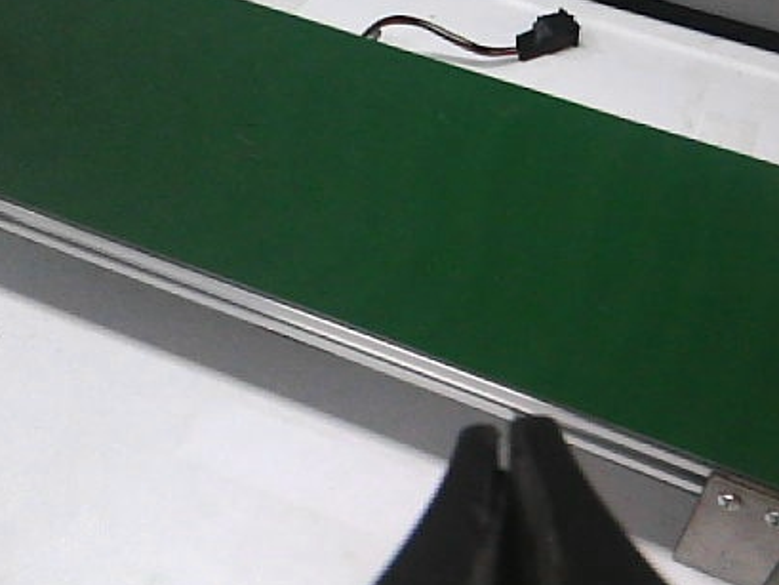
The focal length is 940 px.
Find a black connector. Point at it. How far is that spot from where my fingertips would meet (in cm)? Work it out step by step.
Where the fingertips would meet: pixel (524, 496), depth: about 11.7 cm
Black connector: pixel (555, 31), depth: about 54.9 cm
Forward = object depth - fingertip depth = 54.9 - 11.7 = 43.2 cm
Right of the fingertips: about 2.9 cm
Down from the fingertips: about -15.3 cm
Distance = sqrt(forward^2 + right^2 + down^2) = sqrt(43.2^2 + 2.9^2 + (-15.3)^2) = 45.9 cm
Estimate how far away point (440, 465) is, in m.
0.379
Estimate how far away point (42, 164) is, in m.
0.378
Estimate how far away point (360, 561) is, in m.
0.352
